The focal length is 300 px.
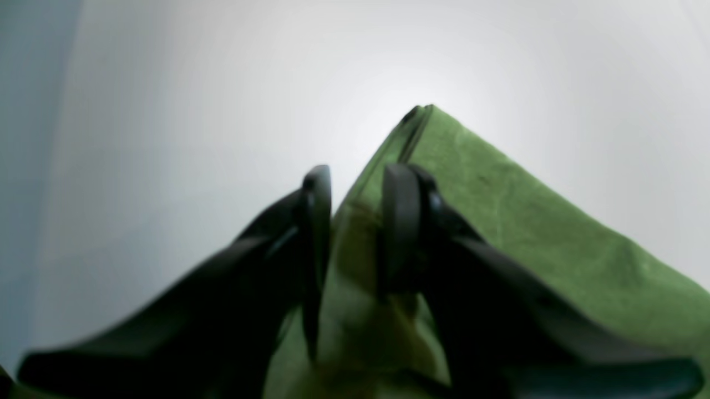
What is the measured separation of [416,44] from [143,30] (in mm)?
141

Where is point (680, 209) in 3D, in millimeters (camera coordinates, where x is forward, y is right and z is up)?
(176, 190, -4)

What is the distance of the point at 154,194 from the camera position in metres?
0.132

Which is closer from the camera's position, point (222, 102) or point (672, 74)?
point (222, 102)

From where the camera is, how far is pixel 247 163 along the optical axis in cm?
14.2

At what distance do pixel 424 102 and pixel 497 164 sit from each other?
2.04 inches

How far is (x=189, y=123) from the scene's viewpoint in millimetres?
141

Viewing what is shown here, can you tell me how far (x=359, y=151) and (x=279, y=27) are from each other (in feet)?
0.265

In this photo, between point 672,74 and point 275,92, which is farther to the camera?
point 672,74

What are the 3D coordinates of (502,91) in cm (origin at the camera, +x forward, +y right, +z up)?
(17.4, 8.2, 6.5)

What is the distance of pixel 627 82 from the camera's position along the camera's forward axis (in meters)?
0.191

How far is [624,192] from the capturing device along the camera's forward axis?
0.563 ft

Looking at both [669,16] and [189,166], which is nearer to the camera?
[189,166]

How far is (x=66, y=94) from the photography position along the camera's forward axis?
0.442ft

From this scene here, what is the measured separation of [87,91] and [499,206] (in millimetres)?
198

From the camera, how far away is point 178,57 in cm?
14.7

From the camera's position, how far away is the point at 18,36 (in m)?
0.136

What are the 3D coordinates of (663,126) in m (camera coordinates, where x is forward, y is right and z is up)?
(0.188, 0.192, 0.048)

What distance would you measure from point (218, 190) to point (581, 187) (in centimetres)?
19.1

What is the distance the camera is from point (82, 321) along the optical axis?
0.386 feet

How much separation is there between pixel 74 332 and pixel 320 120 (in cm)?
13.5
